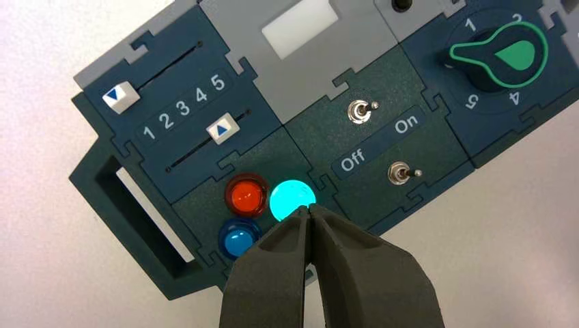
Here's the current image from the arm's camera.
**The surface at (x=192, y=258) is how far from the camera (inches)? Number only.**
11.4

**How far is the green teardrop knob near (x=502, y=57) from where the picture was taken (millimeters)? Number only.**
186

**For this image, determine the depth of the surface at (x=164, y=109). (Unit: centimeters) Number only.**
20.1

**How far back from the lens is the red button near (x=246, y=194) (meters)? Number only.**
0.202

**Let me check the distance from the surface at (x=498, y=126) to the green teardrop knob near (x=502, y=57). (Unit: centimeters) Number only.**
5.1

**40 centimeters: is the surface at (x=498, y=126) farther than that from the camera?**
No

